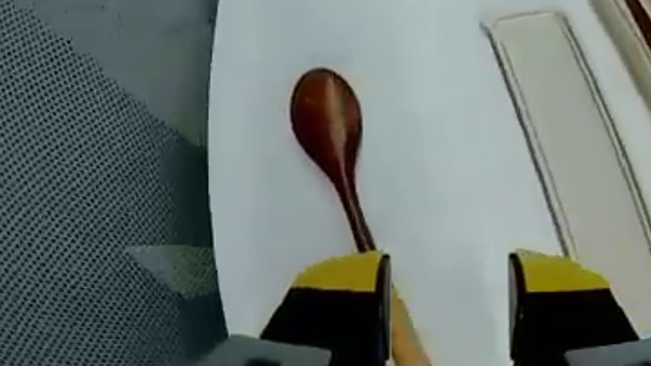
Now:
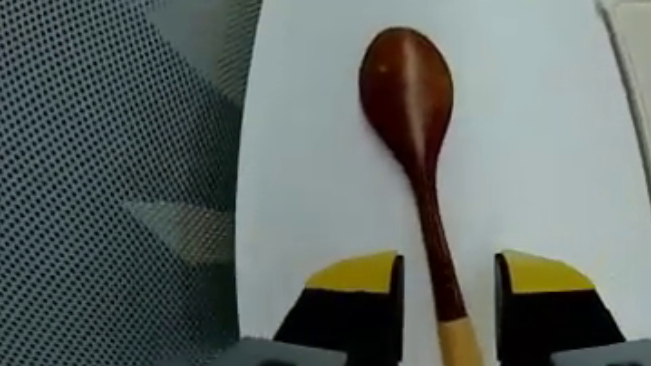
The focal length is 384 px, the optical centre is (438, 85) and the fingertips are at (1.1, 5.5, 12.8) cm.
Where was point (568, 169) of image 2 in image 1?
[464, 171]
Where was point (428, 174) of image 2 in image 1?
[350, 189]
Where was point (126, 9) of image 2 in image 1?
[100, 75]
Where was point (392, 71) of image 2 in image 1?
[318, 104]
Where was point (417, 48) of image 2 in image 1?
[334, 84]
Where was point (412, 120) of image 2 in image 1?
[335, 144]
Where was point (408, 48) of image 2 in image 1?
[329, 85]
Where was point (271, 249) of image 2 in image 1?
[241, 263]
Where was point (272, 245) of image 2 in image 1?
[240, 265]
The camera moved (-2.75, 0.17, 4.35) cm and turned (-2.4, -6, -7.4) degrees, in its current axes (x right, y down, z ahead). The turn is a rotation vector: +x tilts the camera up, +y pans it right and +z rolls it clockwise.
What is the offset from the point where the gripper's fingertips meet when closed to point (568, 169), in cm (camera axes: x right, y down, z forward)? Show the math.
Match in image 1: (464, 171)
Lens distortion: too large to triangulate
Estimated depth ≈ 15.7 cm
Right of the camera ≈ 5.6 cm
Down from the camera ≈ 3.6 cm
From the fingertips = (right, down, depth) − fingertips = (5.6, 3.6, 15.7) − (1.1, 5.5, 12.8) = (4.5, -1.9, 2.9) cm
Between the fingers? no
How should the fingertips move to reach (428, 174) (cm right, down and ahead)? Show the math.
Match in image 1: (350, 189)
Lens distortion: too large to triangulate
Estimated depth ≈ 15.0 cm
Right of the camera = (x − centre x) × depth ÷ focal length = (428 − 438) × 15.0 ÷ 384 = -0.4 cm
Down from the camera = (y − centre y) × depth ÷ focal length = (174 − 85) × 15.0 ÷ 384 = 3.5 cm
From the fingertips = (right, down, depth) − fingertips = (-0.4, 3.5, 15.0) − (1.1, 5.5, 12.8) = (-1.5, -2.0, 2.2) cm
Between the fingers? no
